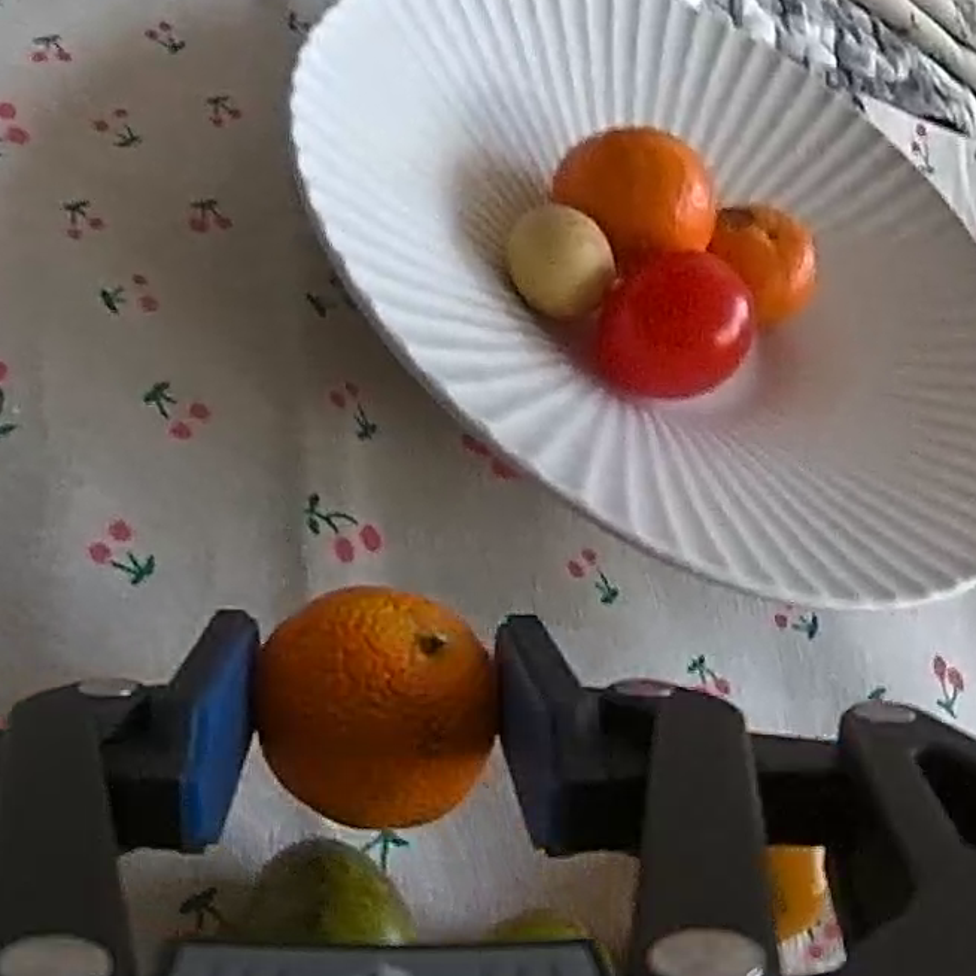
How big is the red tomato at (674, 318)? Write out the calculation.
True size ~ 3.4 cm
Endpoints: (674, 252), (674, 397)
Size in the image = 397 - 252 = 145 px
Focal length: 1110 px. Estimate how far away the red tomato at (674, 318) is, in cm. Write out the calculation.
Distance = focal length * true size / size in the image = 1110 * 3.4 / 145 = 26.0 cm
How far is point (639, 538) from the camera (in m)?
0.189
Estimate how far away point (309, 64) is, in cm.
24.8
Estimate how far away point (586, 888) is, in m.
0.189
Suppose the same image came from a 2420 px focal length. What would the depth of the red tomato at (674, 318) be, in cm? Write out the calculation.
Distance = focal length * true size / size in the image = 2420 * 3.4 / 145 = 56.7 cm
